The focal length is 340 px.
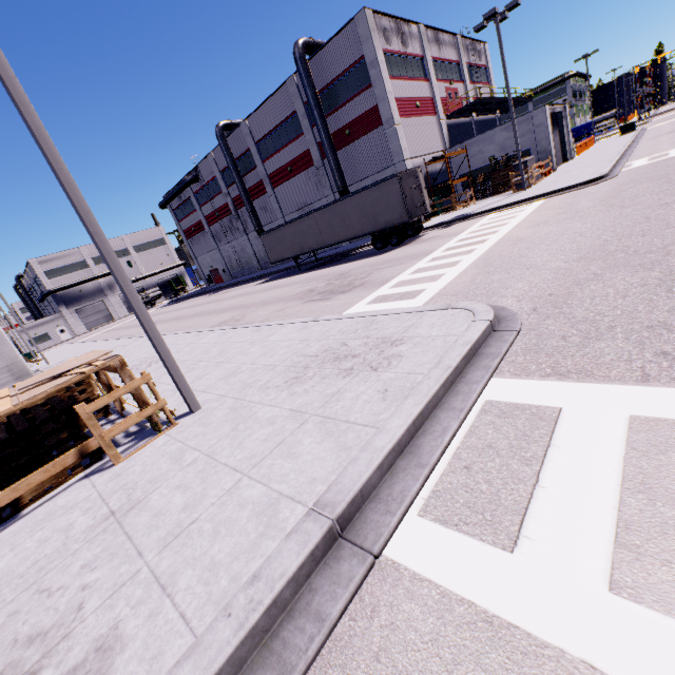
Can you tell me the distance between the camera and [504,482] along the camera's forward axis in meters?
3.13

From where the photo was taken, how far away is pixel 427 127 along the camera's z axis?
29.4 metres

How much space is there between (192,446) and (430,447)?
3.77m

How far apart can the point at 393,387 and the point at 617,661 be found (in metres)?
3.29

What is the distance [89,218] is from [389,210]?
1761 centimetres

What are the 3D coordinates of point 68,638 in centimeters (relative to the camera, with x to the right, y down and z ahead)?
(-233, 261, 292)

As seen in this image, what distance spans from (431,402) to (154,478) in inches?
161

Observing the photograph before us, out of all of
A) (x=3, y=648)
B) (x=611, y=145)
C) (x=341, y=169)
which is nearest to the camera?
(x=3, y=648)

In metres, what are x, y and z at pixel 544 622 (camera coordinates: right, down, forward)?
(1.30, 1.79, 2.12)

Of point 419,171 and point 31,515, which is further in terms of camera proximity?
point 419,171

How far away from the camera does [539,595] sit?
2.26 m

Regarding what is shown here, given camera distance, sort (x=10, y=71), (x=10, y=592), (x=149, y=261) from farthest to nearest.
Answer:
(x=149, y=261) > (x=10, y=71) > (x=10, y=592)

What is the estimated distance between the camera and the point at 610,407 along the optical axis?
11.5ft

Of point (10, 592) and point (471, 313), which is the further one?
point (471, 313)

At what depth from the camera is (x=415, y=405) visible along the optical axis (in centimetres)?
425

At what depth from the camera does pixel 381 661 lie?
7.31 feet

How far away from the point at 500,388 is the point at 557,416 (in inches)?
32.9

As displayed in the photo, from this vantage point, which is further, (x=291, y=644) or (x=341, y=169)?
(x=341, y=169)

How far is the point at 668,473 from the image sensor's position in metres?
2.69

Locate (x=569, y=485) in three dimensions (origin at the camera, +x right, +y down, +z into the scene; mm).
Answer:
(1980, 1267, 2887)

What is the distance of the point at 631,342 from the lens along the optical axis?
14.3ft

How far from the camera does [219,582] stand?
2.90m

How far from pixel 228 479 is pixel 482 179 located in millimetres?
32918
